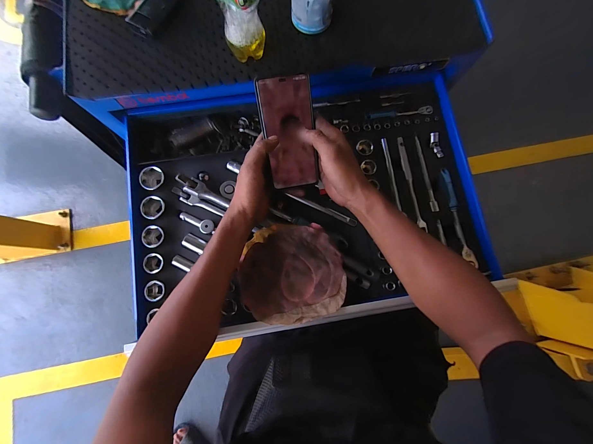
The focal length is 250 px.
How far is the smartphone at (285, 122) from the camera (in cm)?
38.4
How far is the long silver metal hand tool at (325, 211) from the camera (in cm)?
44.4
